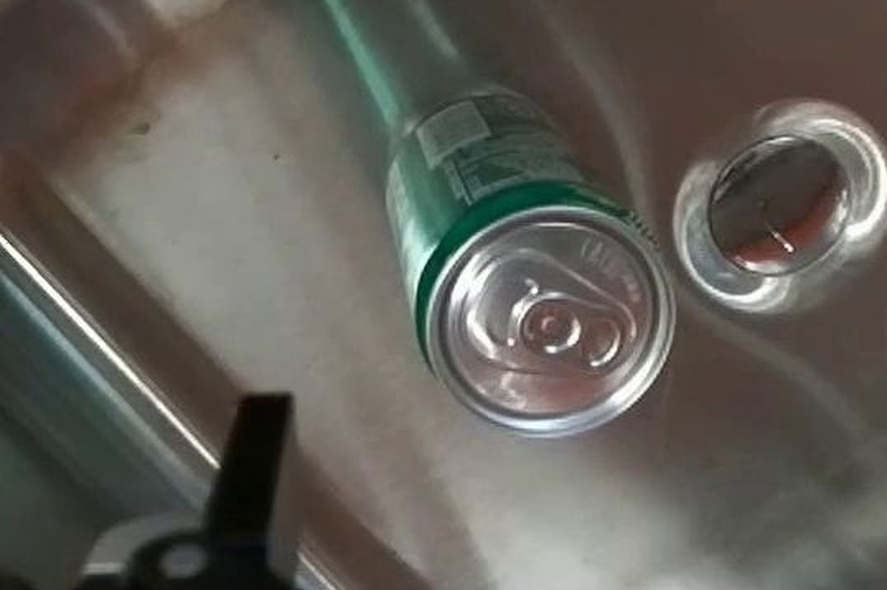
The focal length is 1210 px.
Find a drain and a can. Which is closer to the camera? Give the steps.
Drain: pixel (788, 193), depth ≈ 35.1 cm
Can: pixel (525, 248), depth ≈ 24.8 cm
Compare the depths: 24.8 < 35.1
Closer to the camera: can
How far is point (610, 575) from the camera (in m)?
0.393
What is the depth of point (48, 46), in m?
0.315
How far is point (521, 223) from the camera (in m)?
0.246
